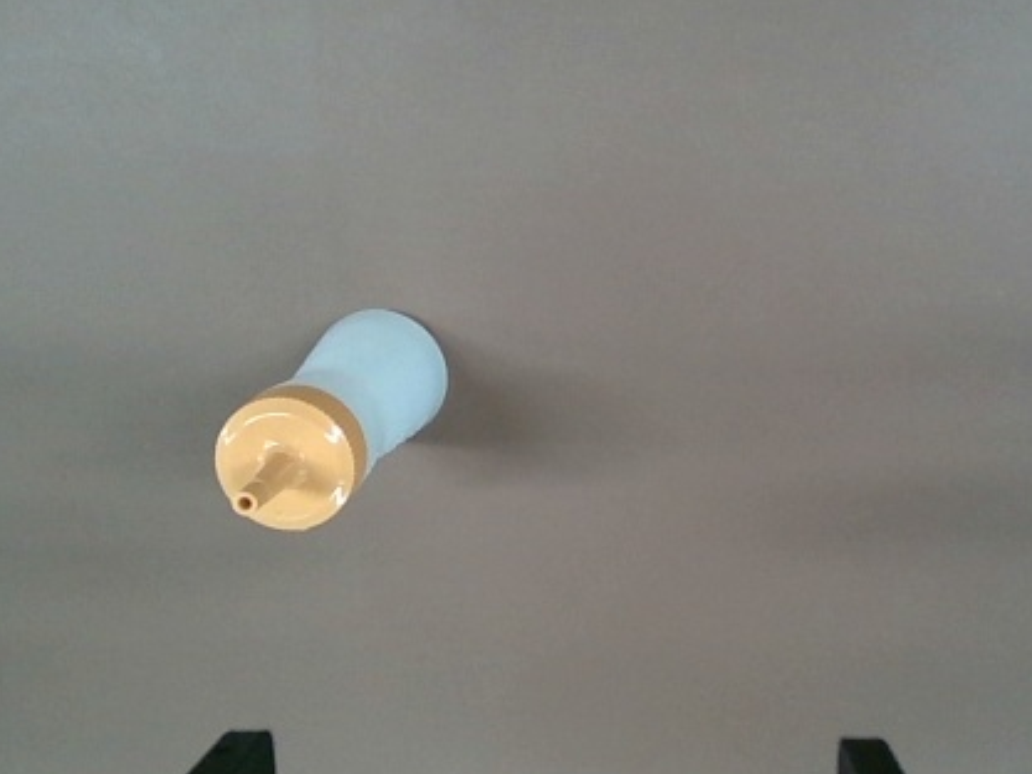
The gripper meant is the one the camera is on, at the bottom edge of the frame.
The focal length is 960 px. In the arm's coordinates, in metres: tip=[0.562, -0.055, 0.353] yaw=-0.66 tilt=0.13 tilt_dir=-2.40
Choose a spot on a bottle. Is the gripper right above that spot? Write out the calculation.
Bottle: pixel (300, 448)
Going straight down, the gripper lands at: (614, 362)
Error right in the picture ~ -0.114 m
Error up in the picture ~ -0.001 m
Picture right, in the arm's axes = (cos(yaw), sin(yaw)) = (cos(-0.66), sin(-0.66)) = (0.790, -0.613)
Picture up, in the arm's axes = (-sin(yaw), cos(yaw)) = (0.613, 0.790)
Move = error right * picture right + error up * picture up = -0.114 * (0.790, -0.613) + (-0.001) * (0.613, 0.790) = (-0.091, 0.069) m
New position = tip + move = (0.562, -0.055) + (-0.091, 0.069) = (0.471, 0.014) m
Distance to move = sqrt((-0.091)**2 + 0.069**2) = 0.114 m
Lined up (within 0.02 m)? 0.114 >= 0.02, so no
